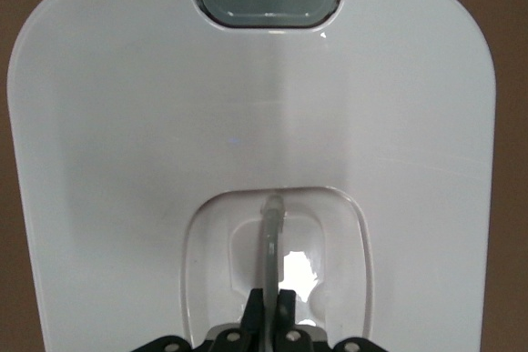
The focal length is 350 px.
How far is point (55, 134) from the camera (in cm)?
16.2
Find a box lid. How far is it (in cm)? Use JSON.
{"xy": [382, 141], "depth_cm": 17.7}
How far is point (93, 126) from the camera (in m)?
0.162
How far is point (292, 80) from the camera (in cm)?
16.5
